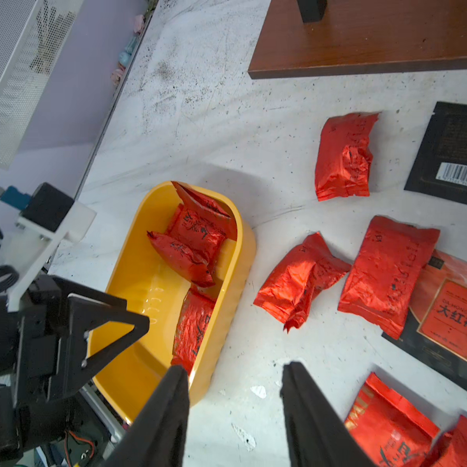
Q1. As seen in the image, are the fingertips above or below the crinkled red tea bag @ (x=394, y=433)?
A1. The fingertips appear above the crinkled red tea bag @ (x=394, y=433) in the image.

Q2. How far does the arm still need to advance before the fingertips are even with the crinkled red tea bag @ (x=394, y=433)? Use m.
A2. About 0.06 metres, forward only.

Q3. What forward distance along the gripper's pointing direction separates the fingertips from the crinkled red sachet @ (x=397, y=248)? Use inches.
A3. Estimated 5 inches.

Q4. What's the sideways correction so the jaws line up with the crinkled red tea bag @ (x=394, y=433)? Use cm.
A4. For the crinkled red tea bag @ (x=394, y=433): 13 centimetres to the right.

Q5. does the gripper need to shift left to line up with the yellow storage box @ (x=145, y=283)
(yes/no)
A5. yes

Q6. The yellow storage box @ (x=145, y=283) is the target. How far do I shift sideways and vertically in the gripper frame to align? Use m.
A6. To center the yellow storage box @ (x=145, y=283) on the tool axis, the gripper moves 0.13 metres to the left and 0.14 metres down.

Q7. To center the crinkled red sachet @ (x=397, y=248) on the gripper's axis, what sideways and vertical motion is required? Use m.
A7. The alignment correction needed for the crinkled red sachet @ (x=397, y=248) in gripper coordinates is 0.14 metres to the right and 0.03 metres down.

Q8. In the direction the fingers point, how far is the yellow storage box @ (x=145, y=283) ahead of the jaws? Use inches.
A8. That'd be 9 inches.

